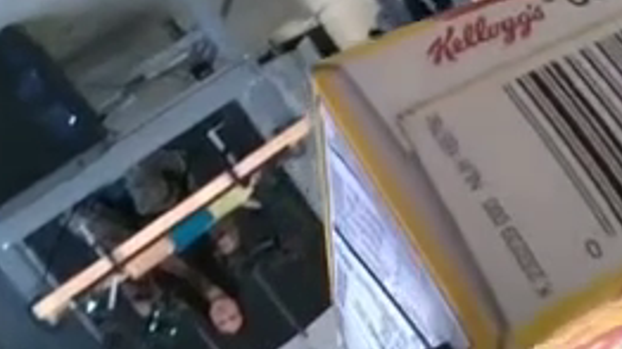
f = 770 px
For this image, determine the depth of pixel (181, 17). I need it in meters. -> Relative to the camera, pixel (181, 17) sits at a depth of 3.6 m.
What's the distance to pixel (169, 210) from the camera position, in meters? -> The range from the camera to pixel (169, 210) is 3.0 m.
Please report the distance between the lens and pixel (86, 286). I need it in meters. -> From where the picture was taken, pixel (86, 286) is about 2.9 m away.
